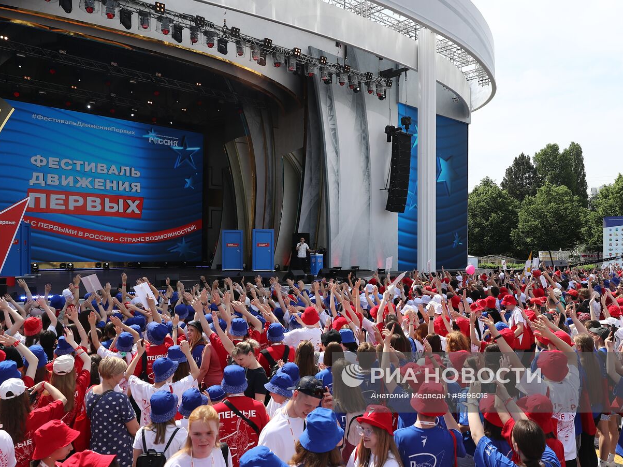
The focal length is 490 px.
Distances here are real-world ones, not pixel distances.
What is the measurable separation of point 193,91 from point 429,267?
511 inches

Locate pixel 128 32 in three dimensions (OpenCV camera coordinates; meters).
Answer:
(-5.90, -6.49, 15.95)

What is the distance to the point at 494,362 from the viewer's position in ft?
12.9

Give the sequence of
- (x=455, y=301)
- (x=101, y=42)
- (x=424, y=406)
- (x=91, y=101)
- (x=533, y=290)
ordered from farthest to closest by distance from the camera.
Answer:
(x=91, y=101) → (x=101, y=42) → (x=533, y=290) → (x=455, y=301) → (x=424, y=406)

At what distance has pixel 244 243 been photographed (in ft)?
82.5

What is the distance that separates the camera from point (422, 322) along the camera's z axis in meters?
6.26

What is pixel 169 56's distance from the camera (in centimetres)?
1775

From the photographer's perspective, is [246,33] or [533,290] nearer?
[533,290]

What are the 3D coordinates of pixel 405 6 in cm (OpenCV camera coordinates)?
(345, -833, 1776)

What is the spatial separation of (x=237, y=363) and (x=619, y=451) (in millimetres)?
3436

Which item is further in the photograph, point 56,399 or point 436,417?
point 56,399

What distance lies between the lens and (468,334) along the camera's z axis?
5572 mm

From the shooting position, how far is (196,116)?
26112mm

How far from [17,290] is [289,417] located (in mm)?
12609

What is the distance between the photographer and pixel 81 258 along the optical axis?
75.1 feet

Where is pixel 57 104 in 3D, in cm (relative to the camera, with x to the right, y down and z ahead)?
(-1159, -587, 2272)

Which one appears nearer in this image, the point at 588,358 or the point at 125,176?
the point at 588,358

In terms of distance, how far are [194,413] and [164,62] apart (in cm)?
1927

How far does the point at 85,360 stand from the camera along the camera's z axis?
4.35m

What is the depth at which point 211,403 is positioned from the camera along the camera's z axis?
11.5 ft

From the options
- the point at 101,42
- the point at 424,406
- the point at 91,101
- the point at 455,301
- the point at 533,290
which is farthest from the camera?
the point at 91,101

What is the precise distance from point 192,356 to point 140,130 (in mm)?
21578

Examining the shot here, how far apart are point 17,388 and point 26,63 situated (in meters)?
20.6
